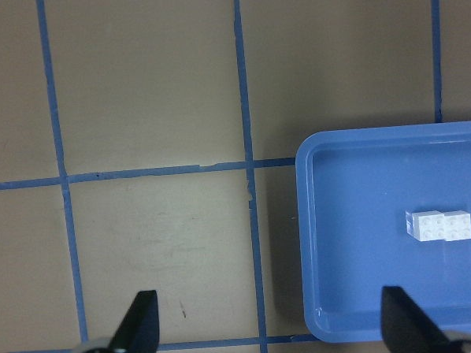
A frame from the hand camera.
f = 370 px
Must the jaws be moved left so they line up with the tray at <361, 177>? No
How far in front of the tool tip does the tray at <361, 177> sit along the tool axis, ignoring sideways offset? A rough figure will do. Roughly 31 centimetres
